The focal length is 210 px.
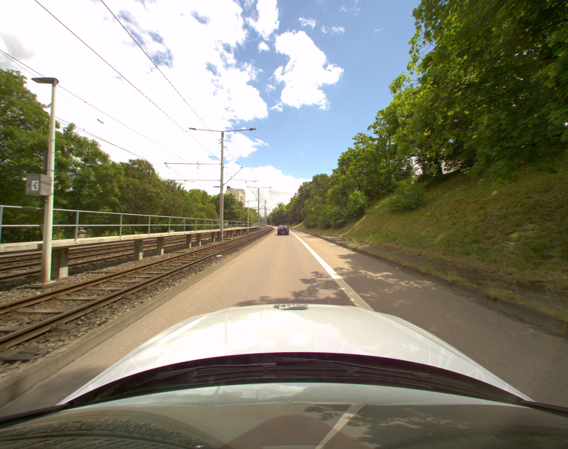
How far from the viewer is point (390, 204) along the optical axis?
55.2ft

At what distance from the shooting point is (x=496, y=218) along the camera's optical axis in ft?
25.3

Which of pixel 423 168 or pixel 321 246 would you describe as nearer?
pixel 321 246

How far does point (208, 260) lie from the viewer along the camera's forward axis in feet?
31.9

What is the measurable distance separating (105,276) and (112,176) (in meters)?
19.2

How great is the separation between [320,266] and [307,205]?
43140mm

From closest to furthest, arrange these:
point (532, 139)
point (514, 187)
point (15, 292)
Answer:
point (532, 139), point (15, 292), point (514, 187)

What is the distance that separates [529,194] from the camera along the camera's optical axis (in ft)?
25.4

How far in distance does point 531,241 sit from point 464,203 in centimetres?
518

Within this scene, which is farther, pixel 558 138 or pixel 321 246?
pixel 321 246

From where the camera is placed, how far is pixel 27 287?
5326 mm

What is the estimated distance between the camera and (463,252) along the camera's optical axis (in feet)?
23.2

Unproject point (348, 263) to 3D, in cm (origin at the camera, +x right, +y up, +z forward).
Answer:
(231, -153, 815)

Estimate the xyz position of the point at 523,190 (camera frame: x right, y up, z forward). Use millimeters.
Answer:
(9185, 1274, 8278)

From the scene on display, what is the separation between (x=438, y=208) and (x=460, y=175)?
858 centimetres

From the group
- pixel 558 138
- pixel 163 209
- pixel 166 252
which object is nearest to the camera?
pixel 558 138

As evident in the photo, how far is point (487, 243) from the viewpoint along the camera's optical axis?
6912 millimetres

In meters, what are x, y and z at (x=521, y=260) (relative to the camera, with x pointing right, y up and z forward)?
(5.92, -0.93, 5.39)

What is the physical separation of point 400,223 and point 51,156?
15783 millimetres

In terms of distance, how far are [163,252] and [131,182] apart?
17.0 m

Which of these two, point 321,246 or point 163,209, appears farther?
point 163,209

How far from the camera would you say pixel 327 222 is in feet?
103

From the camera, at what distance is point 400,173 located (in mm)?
19773
